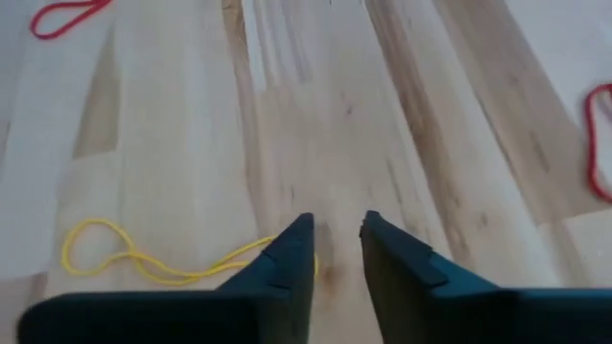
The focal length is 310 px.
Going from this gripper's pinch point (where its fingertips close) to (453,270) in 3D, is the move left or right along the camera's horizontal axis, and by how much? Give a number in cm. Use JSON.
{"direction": "right", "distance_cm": 1.9}

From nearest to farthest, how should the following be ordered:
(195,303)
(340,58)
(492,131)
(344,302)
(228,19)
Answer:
(195,303)
(344,302)
(492,131)
(340,58)
(228,19)

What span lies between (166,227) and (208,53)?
12.4cm

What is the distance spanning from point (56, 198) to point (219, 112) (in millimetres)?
114

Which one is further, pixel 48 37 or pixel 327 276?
pixel 48 37

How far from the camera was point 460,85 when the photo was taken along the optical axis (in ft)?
0.61

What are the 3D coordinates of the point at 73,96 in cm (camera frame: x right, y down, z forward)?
(-17.1, -5.5, 22.0)

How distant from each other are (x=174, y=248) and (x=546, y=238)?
7.62 inches

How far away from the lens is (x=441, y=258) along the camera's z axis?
7.1cm

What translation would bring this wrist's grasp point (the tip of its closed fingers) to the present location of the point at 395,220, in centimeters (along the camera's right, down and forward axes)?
(3.3, 0.7, 5.4)

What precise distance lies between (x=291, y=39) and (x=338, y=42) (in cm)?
3.3

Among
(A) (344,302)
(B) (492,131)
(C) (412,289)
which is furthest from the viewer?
(B) (492,131)

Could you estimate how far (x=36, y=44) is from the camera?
9.60 inches

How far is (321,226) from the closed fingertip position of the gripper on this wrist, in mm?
59

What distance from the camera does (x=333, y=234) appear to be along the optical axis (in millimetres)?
165

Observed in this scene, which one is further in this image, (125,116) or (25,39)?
(25,39)

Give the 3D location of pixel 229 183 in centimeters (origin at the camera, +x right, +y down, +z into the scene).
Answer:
(-4.8, 0.7, 18.2)

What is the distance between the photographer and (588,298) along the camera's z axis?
0.04m

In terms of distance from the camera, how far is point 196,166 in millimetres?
189

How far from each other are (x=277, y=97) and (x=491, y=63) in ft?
0.44

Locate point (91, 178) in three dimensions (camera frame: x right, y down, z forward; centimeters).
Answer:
(-14.0, 0.4, 19.4)

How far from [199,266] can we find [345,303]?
80 millimetres

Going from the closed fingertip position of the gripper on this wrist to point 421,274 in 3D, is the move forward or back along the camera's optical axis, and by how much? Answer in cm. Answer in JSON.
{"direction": "back", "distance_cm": 4.6}

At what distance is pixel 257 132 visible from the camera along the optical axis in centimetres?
19.2

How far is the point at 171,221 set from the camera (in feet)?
0.58

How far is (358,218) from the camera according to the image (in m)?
0.17
